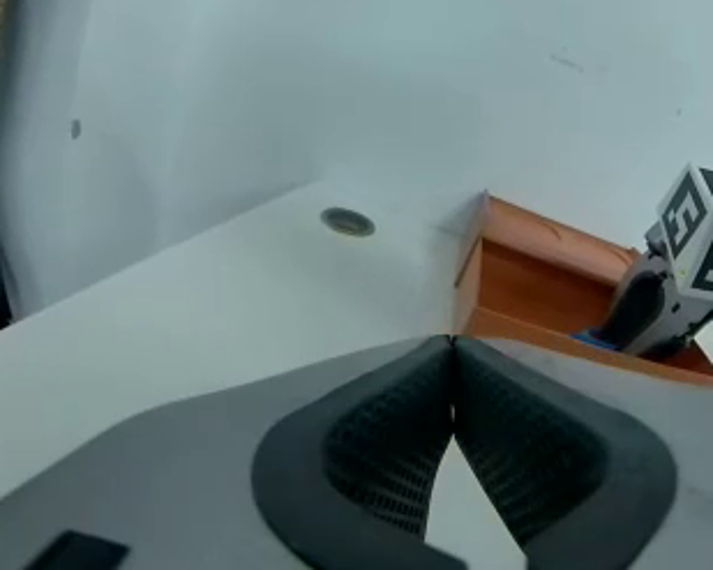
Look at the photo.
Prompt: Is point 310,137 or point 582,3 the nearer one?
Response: point 582,3

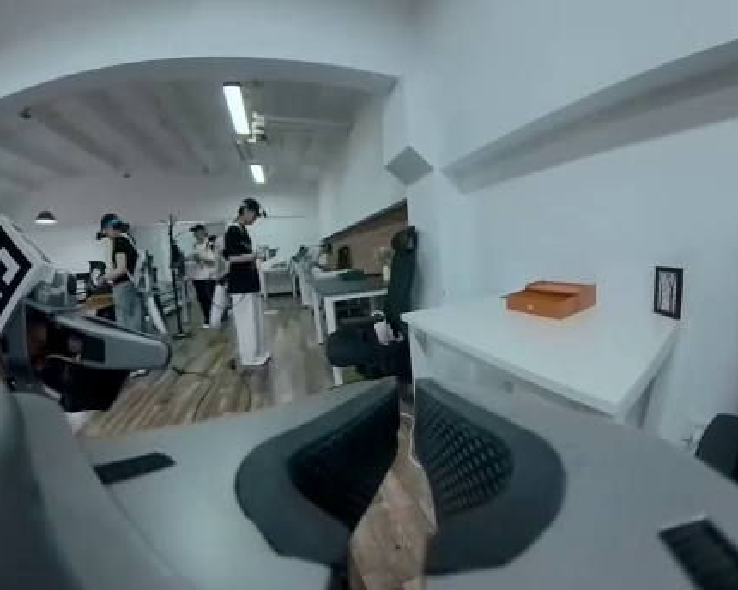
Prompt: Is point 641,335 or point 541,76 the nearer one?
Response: point 641,335

